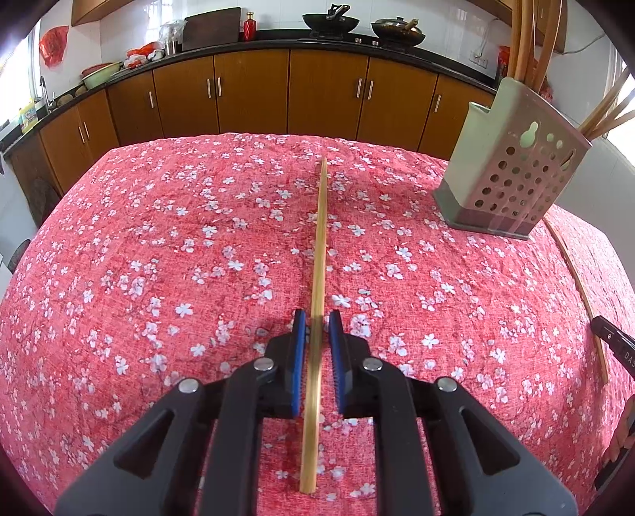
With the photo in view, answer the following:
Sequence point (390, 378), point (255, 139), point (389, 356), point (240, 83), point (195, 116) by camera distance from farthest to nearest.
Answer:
point (195, 116) → point (240, 83) → point (255, 139) → point (389, 356) → point (390, 378)

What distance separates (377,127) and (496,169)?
1.237m

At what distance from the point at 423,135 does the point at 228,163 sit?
134.6 centimetres

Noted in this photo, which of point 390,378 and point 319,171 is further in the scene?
point 319,171

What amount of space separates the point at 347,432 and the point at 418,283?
0.346 feet

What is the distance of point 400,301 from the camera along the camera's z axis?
0.146 meters

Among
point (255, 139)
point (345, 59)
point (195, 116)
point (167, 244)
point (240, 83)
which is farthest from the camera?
point (195, 116)

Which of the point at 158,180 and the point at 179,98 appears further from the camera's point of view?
the point at 179,98

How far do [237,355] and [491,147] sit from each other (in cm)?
21.9

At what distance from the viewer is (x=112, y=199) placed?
0.619 feet

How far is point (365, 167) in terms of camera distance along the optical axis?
0.245m

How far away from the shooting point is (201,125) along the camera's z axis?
1.118 metres

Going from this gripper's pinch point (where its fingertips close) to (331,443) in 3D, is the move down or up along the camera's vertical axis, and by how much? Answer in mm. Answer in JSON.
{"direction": "down", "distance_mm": 52}

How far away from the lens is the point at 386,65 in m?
0.886

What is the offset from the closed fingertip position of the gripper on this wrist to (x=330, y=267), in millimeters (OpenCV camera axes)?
(9, -29, 28)

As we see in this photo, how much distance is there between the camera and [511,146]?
0.413 ft

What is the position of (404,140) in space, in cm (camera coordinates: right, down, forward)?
(50.9, -69.1, 123.2)

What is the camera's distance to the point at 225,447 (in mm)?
42

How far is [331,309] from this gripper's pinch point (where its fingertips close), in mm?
14

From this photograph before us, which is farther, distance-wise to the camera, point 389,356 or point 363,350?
point 389,356

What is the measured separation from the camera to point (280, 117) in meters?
1.133

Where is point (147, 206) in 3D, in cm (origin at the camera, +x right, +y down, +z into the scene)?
(-15.8, -4.9, 18.3)

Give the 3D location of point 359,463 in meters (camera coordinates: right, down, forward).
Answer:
(0.020, 0.097, 0.085)

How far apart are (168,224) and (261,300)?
109 mm

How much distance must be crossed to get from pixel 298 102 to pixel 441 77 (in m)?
0.790

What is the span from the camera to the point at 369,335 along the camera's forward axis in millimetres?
130

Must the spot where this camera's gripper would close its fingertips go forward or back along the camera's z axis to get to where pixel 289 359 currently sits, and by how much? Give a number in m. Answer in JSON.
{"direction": "back", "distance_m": 0.048}
